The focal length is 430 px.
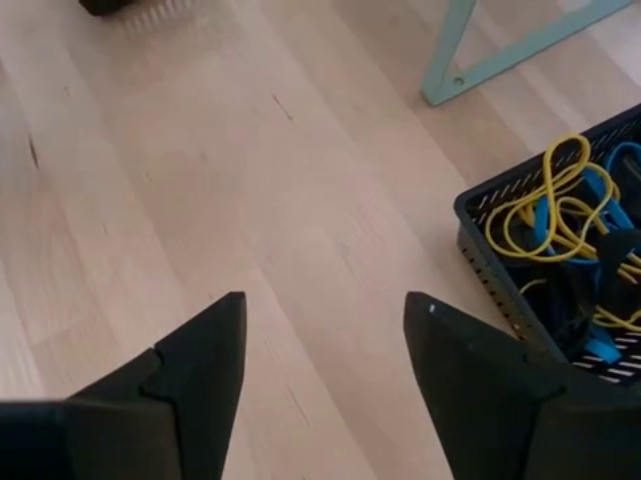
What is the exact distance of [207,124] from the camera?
0.292 meters

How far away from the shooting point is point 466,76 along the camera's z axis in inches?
12.03

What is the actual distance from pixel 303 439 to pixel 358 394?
38 mm

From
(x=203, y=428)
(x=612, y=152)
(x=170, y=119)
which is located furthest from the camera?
(x=170, y=119)

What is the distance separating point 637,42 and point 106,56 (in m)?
0.380

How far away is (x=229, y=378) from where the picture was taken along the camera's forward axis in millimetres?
85

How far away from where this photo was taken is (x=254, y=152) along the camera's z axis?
0.286 metres

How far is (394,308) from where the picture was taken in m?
0.258

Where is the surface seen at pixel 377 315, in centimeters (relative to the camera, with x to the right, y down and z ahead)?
(3.2, 4.4, 25.6)

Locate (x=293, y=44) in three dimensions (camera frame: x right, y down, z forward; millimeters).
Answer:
(-20, -142, 313)

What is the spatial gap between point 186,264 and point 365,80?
17.5cm

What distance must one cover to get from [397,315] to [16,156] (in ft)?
0.897

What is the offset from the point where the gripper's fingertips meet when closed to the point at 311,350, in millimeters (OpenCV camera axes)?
(-8, 45, 140)

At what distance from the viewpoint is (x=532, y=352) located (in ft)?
0.247

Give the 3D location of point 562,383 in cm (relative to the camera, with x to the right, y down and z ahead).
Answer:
(3.5, 2.1, 6.5)

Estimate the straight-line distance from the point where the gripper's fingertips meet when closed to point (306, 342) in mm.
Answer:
147

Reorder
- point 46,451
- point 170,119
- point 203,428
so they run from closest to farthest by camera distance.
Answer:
point 46,451 < point 203,428 < point 170,119

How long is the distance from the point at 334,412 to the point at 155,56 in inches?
10.69

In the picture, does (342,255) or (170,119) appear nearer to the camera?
(342,255)

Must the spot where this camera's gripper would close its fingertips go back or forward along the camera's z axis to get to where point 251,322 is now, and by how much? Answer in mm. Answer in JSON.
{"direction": "forward", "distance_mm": 144}

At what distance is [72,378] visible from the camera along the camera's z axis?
0.240 m

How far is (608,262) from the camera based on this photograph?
22.7cm

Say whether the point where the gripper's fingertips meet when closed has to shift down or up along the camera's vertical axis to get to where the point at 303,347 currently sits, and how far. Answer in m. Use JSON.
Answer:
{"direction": "down", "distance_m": 0.044}

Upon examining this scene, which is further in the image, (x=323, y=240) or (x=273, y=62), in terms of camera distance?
(x=273, y=62)

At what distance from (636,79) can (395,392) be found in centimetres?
26.9

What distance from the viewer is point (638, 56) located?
0.314 meters

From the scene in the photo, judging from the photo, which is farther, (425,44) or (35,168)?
(425,44)
